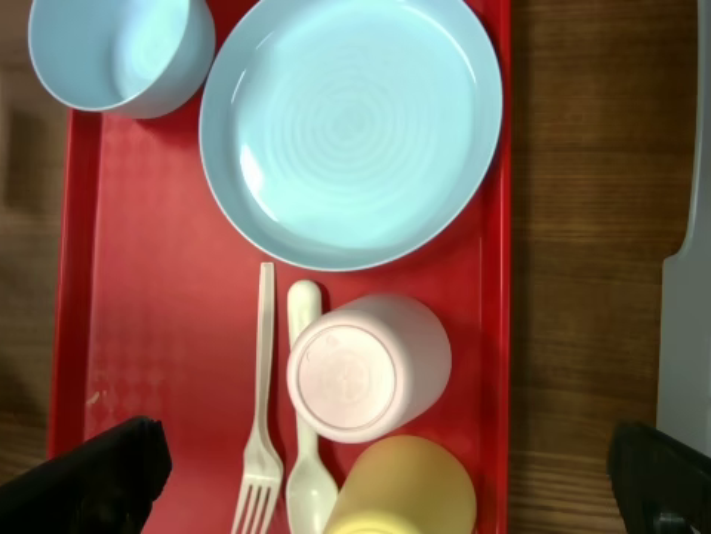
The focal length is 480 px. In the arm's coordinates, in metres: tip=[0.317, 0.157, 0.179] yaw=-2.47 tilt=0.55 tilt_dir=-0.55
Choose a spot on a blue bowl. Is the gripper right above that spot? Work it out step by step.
Blue bowl: at (351, 125)
Spot straight below the gripper: (455, 353)
Error right in the picture ≈ -0.063 m
Error up in the picture ≈ 0.139 m
Picture right, in the arm's axes = (cos(yaw), sin(yaw)) = (cos(-2.47), sin(-2.47)) = (-0.783, -0.622)
Picture up, in the arm's axes = (-sin(yaw), cos(yaw)) = (0.622, -0.783)
Move = error right · picture right + error up · picture up = -0.063 · (-0.783, -0.622) + 0.139 · (0.622, -0.783) = (0.136, -0.070) m
Goal = tip + move = (0.317, 0.157) + (0.136, -0.070) = (0.453, 0.087) m
Length of the move = √(0.136² + (-0.070)²) = 0.153 m
Lined up (within 0.02 m)? 0.153 ≥ 0.02, so no
